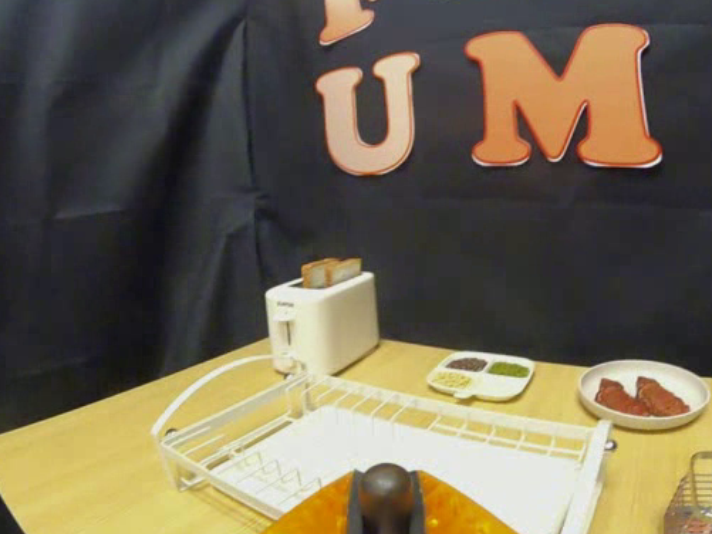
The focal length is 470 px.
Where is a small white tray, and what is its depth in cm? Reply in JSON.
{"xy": [466, 384], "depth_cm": 66.0}
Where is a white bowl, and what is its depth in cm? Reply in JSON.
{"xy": [682, 381], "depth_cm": 56.9}
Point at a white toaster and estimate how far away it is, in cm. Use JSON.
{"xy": [321, 320], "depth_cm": 67.4}
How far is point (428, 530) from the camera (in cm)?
10.2
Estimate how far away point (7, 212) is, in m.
0.701
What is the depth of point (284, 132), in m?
1.087
